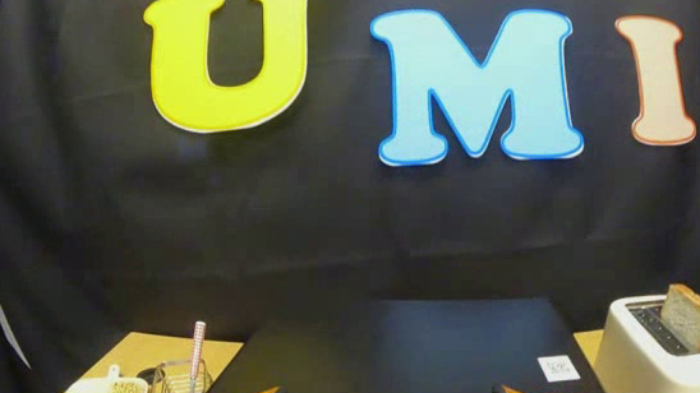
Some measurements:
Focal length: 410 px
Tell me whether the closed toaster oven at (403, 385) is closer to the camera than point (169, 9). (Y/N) Y
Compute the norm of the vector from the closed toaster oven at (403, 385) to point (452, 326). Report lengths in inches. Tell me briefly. 4.7 in
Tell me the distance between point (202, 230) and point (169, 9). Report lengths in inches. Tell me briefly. 17.5 in or so.
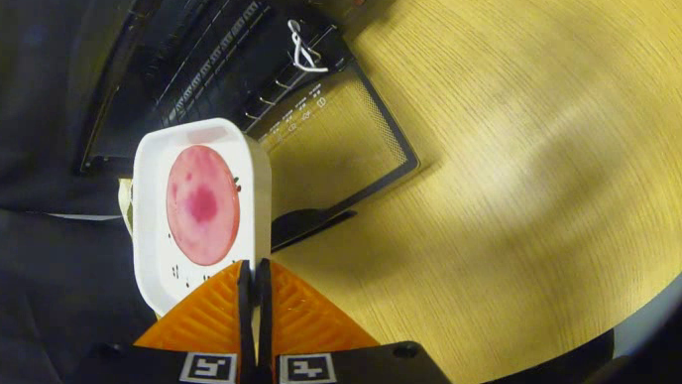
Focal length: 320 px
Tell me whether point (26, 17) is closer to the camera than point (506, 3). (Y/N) N
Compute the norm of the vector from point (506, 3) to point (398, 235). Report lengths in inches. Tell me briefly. 8.8 in
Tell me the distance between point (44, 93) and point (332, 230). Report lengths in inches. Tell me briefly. 26.1 in or so.
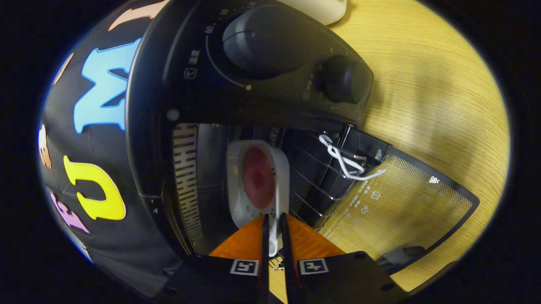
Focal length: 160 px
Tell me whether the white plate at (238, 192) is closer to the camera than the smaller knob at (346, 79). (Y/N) N
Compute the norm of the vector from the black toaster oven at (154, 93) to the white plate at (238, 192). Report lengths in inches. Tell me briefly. 6.9 in
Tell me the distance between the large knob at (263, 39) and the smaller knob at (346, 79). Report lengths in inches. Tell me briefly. 2.1 in or so.
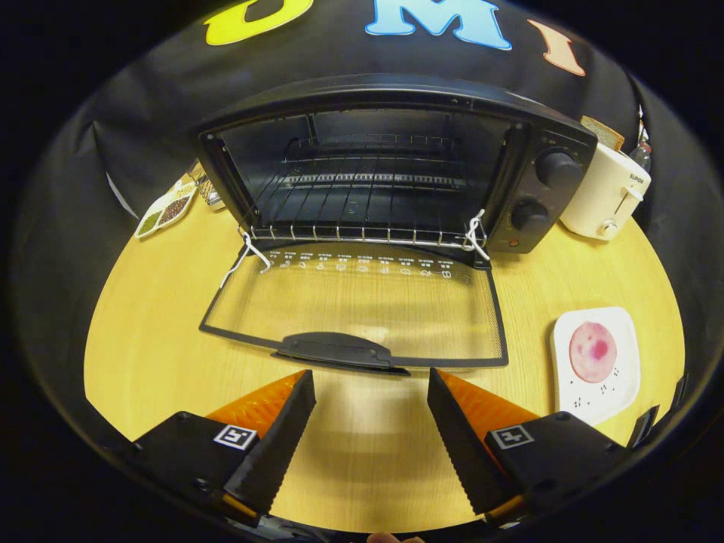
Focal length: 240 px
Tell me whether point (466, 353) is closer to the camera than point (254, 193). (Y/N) Y
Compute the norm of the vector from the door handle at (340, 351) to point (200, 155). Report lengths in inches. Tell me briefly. 8.7 in
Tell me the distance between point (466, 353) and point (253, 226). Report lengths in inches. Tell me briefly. 9.5 in or so.
